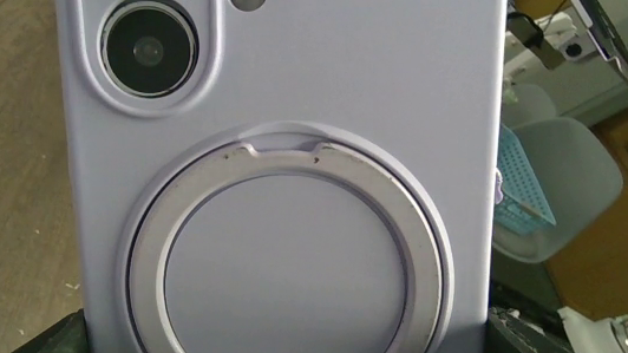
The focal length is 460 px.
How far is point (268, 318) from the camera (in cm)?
8.3
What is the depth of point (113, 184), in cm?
8.1
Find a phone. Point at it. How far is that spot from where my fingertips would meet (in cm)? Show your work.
Where the fingertips would meet: at (286, 340), depth ≈ 9.5 cm
Phone: at (282, 50), depth ≈ 7.8 cm
Ahead = object depth - fingertip depth = 7.8 - 9.5 = -1.7 cm
Right of the fingertips ≈ -0.1 cm
Down from the fingertips ≈ -5.5 cm
Straight-line distance = sqrt(ahead^2 + right^2 + down^2) = sqrt((-1.7)^2 + (-0.1)^2 + (-5.5)^2) = 5.8 cm
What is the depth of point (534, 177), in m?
1.097
